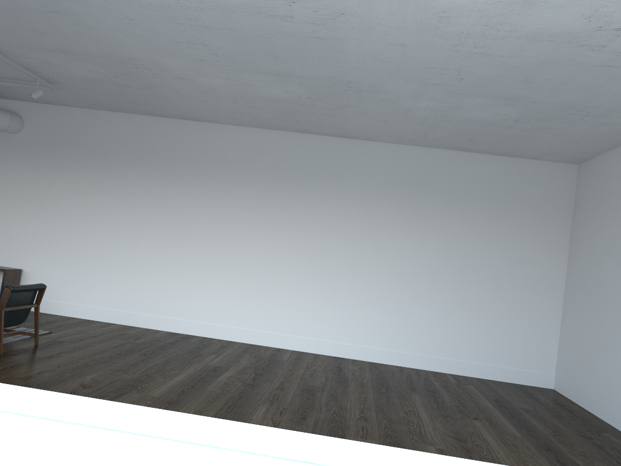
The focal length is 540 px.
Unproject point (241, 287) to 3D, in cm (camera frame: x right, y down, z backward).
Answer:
(-103, 81, -804)

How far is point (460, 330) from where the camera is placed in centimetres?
775

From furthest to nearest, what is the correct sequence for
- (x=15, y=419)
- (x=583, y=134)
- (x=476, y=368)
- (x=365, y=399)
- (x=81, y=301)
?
(x=81, y=301)
(x=476, y=368)
(x=583, y=134)
(x=365, y=399)
(x=15, y=419)

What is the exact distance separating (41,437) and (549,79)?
4.67m

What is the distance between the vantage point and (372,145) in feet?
26.3

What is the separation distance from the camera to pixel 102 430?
2505 millimetres

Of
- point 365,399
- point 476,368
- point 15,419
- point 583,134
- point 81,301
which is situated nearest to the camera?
point 15,419

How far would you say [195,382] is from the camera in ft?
17.5

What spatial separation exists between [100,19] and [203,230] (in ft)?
12.6

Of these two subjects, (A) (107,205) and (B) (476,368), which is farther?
(A) (107,205)

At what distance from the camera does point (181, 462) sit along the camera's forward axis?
8.09 ft

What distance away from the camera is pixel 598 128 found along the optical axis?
596 cm

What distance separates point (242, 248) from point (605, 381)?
5.02 m

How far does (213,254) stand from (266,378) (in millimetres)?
2727

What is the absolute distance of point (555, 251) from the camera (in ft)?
25.3

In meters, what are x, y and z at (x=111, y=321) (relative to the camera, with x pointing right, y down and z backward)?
(-3.01, 1.34, -8.16)

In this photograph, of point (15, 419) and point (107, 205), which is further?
point (107, 205)

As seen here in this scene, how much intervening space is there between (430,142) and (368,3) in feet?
13.3

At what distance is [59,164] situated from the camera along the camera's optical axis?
838cm

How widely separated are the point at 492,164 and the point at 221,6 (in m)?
5.02

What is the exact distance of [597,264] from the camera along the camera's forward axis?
6.73 m

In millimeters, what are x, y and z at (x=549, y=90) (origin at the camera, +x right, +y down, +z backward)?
(2226, -1332, -5017)

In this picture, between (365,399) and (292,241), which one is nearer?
(365,399)
